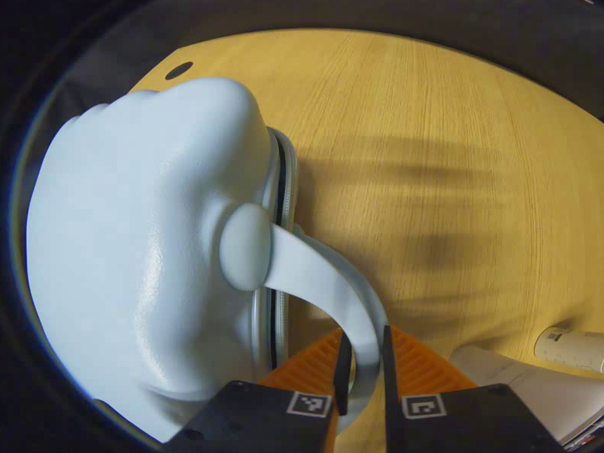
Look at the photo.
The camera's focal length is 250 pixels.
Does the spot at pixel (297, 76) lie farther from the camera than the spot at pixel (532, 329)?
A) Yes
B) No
A
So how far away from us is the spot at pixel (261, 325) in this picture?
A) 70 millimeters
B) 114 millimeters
B
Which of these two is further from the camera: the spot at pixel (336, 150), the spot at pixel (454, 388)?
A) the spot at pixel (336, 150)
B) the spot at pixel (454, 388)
A
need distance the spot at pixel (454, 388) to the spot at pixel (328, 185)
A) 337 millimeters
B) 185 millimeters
B
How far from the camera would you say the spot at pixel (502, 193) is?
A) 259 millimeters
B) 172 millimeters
B
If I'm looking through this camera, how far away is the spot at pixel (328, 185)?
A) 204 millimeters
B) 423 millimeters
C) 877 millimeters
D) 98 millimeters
A
